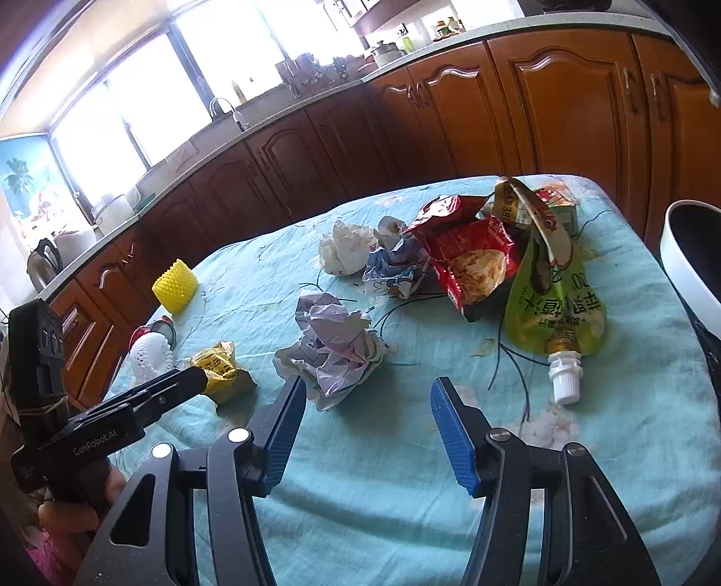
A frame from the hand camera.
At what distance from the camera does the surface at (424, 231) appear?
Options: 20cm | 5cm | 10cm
20cm
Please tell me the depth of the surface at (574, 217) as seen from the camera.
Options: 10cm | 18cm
18cm
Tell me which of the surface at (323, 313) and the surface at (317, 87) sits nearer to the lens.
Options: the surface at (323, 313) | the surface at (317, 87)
the surface at (323, 313)
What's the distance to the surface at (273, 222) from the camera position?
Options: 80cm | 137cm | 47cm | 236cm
137cm
